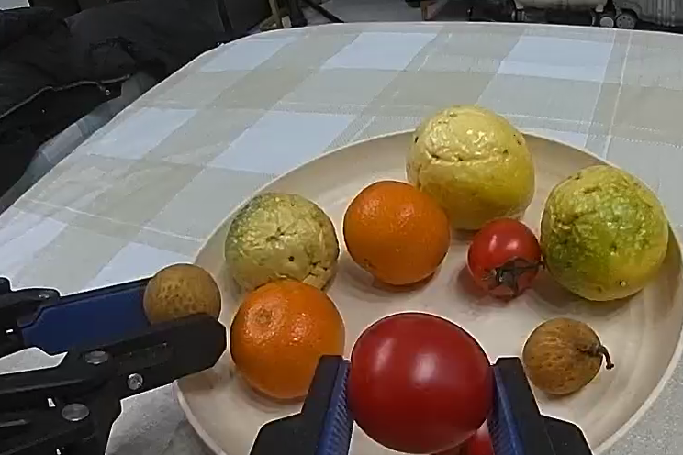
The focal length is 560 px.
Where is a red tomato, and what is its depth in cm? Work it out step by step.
Position in the image: (419, 381)
Edges: (347, 383), (492, 383)
Span in pixels = 492 - 347 = 145 px
True span ≈ 2.9 cm
Distance = focal length · true span / span in pixels = 560 · 2.9 / 145 = 11.2 cm
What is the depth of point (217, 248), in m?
0.237
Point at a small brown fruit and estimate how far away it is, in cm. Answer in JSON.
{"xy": [563, 356], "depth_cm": 16.7}
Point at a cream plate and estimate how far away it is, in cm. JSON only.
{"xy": [644, 331], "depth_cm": 18.7}
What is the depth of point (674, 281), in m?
0.185
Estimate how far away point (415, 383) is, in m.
0.105
